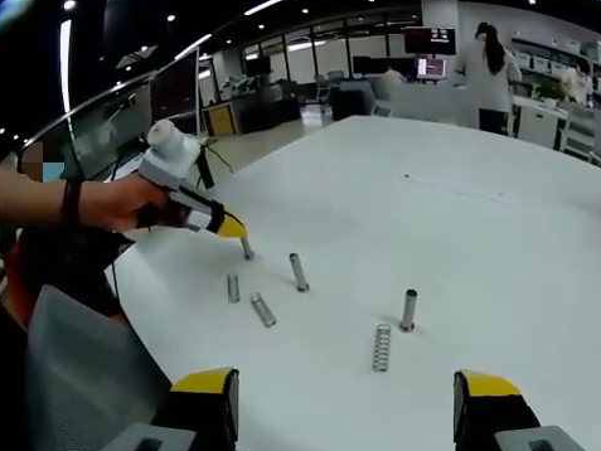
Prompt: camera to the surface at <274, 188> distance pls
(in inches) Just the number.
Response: 25.2

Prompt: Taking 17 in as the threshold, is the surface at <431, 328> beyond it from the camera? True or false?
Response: false

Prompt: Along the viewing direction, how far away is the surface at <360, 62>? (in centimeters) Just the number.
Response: 460.5

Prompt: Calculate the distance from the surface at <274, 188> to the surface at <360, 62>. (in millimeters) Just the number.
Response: 5260

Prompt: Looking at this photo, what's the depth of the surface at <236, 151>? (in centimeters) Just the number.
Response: 399.0

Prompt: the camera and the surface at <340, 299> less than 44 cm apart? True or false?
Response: true

